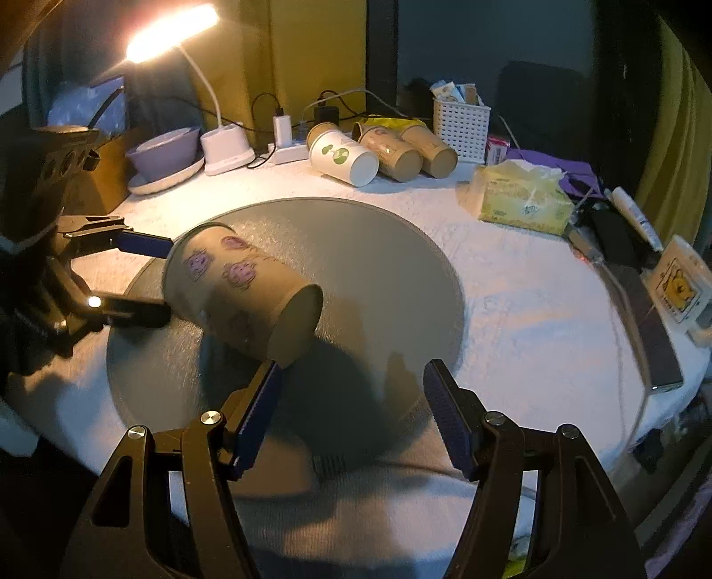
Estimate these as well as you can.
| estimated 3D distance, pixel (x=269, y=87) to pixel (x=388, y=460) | 59.9 centimetres |
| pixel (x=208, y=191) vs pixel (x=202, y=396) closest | pixel (x=202, y=396) |
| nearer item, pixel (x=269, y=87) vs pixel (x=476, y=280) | pixel (x=476, y=280) |
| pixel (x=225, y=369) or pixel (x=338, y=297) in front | pixel (x=225, y=369) |
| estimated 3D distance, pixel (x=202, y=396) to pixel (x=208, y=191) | 35.5 centimetres |
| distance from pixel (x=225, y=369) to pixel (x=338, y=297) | 9.7 centimetres |
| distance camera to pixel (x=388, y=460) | 12.2 centimetres |
